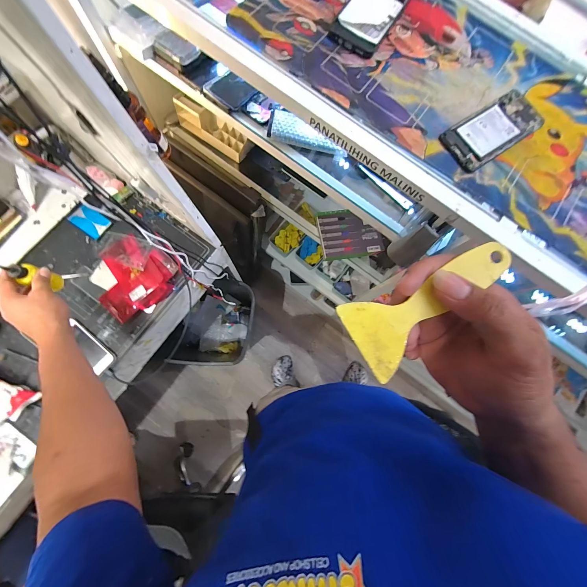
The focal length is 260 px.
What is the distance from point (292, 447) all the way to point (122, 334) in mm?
490

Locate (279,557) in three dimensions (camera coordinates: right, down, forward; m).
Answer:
(-0.009, 0.159, 0.156)

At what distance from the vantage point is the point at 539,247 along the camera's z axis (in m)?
0.353

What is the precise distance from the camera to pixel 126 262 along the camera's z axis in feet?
1.901

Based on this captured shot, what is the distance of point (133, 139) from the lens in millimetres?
339

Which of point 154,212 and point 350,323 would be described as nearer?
point 350,323

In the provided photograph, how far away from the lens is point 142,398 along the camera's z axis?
124.0 centimetres

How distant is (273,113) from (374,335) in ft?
1.947

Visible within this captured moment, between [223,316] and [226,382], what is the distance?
342mm

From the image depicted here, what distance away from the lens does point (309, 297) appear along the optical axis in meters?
1.334

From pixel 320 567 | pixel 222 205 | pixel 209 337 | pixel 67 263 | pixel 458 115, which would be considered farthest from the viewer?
pixel 209 337

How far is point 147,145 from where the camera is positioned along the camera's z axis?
353 millimetres

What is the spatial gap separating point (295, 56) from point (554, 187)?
41.9cm

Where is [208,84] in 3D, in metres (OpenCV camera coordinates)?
(-0.184, -0.453, 0.560)

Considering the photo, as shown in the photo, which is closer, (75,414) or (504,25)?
(75,414)

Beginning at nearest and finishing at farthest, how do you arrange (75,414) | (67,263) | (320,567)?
(320,567), (75,414), (67,263)

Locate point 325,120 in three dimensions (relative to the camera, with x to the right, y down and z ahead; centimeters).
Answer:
(4.7, -25.0, 37.4)

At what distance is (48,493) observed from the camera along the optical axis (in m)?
0.273

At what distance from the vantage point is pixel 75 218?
60.6 cm

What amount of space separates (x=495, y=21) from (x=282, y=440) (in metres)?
0.700

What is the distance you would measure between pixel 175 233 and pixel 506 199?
0.654 meters

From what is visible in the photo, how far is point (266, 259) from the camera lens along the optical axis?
1.321 metres

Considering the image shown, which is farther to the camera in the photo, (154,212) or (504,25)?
(154,212)
